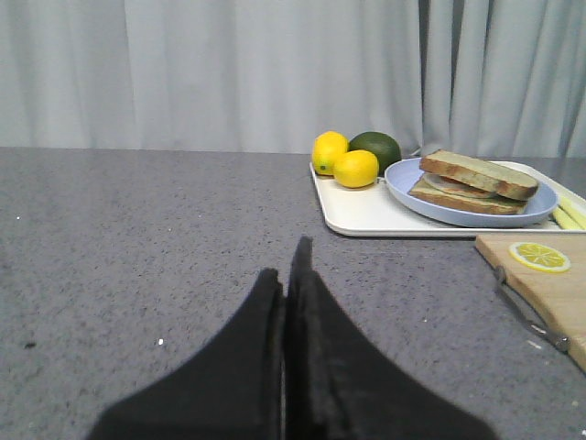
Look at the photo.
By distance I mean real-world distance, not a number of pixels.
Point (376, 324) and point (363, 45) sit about 55.3 cm from each other.
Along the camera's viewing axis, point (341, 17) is 76.4 cm out.
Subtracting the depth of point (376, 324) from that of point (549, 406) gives -7.6 cm.
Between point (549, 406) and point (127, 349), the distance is 31.4 cm.
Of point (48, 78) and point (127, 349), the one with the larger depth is point (48, 78).
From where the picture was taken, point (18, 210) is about 57.7 cm away.
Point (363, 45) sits 79.1 cm from the camera.
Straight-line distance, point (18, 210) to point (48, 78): 29.4 cm.
